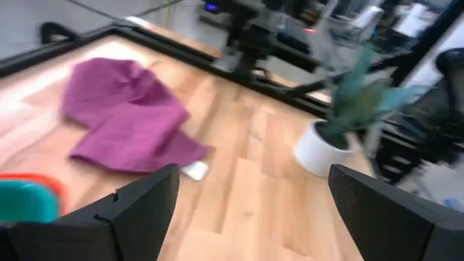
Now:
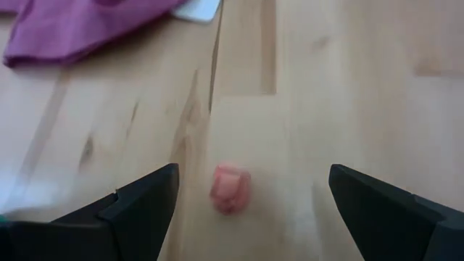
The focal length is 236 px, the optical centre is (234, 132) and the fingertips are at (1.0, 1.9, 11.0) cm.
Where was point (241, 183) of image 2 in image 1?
out of view
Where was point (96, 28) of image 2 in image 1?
[144, 163]
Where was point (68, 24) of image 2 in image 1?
[122, 149]
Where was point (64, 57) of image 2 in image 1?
[114, 169]
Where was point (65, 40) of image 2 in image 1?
[117, 159]
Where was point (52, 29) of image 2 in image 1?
[109, 148]
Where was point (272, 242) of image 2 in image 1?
out of view
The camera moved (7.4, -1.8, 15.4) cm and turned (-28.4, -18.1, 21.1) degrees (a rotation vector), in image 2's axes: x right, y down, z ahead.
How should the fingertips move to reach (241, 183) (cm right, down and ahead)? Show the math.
Same point in image 1: out of view, so can't triangulate
Estimated depth: about 13.4 cm
Right of the camera = (x - centre x) * depth / focal length = (241 - 234) * 13.4 / 236 = 0.4 cm
Down from the camera = (y - centre y) * depth / focal length = (183 - 132) * 13.4 / 236 = 2.9 cm
From the fingertips = (right, down, depth) - fingertips = (0.4, 2.9, 13.4) - (1.0, 1.9, 11.0) = (-0.6, 1.0, 2.4) cm
If I closed now, would that point be between the fingertips? no
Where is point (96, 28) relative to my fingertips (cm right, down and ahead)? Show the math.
Same point in image 1: (144, 163)
Lens distortion: small
With the camera's turn undone = (144, 163) rotated by (28.4, 18.1, -21.1) degrees = (216, 62)
Disparity in x = 216 - 96 = 120 px
Pixels from centre = 216 - 234 = -18 px
Depth = (focal length * move right - pixels from centre * move ahead) / disparity = (236 * 7.4 - (-18) * 15.4) / 120 = (1746.4 - (-277.2)) / 120 = 2023.6 / 120 = 16.9 cm
Right of the camera: about -10.0 cm
Down from the camera: about -7.6 cm
From the fingertips = (right, down, depth) - fingertips = (-10.0, -7.6, 16.9) - (1.0, 1.9, 11.0) = (-11.0, -9.5, 5.9) cm
If I closed now, would that point be between the fingertips? no
